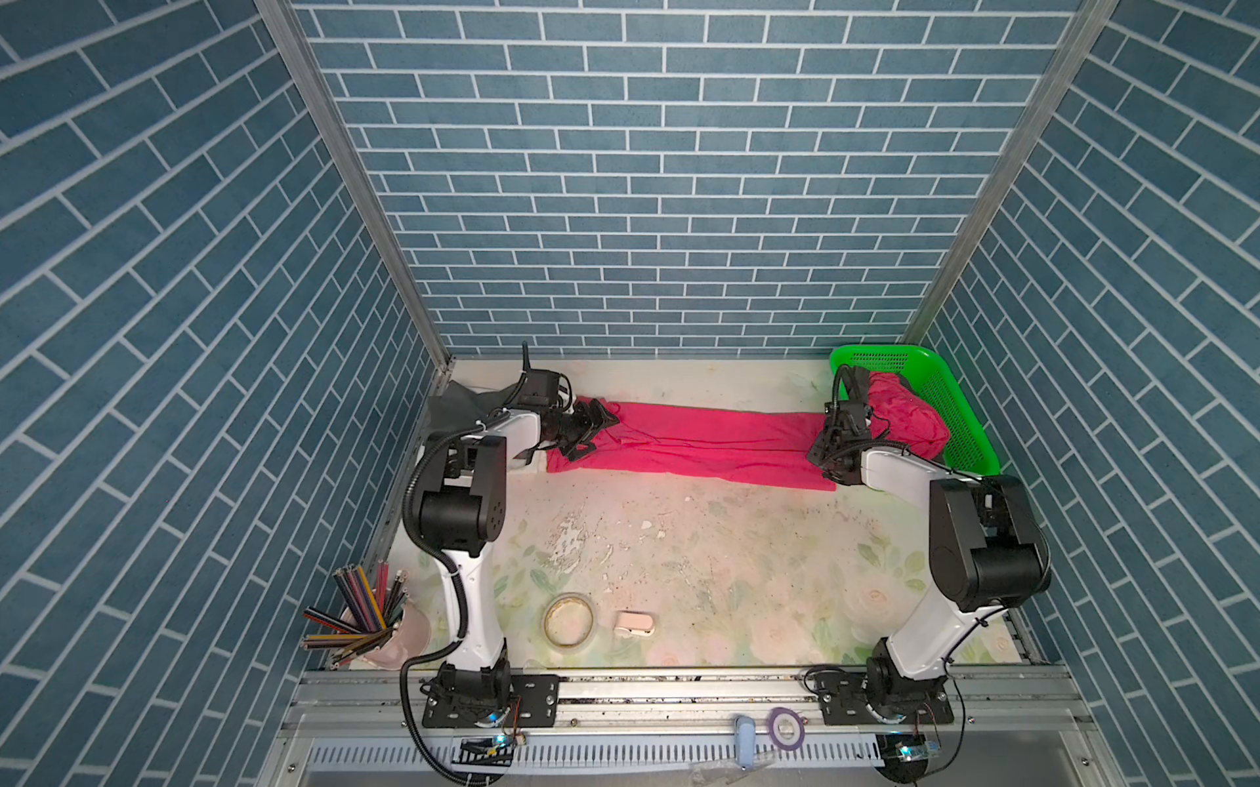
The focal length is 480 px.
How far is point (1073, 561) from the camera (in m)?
0.772
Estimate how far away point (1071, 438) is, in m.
0.774
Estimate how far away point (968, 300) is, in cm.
102.6
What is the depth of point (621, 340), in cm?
122.7
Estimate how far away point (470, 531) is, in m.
0.555
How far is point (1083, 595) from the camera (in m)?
0.745
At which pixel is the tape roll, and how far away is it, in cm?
(569, 620), 83.5 cm
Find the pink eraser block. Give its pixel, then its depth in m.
(628, 620), 0.807 m
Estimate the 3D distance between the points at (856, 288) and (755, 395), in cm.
33.6
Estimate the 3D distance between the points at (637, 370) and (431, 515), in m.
0.724
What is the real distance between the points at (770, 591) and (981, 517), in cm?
41.6
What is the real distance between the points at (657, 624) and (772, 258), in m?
0.769
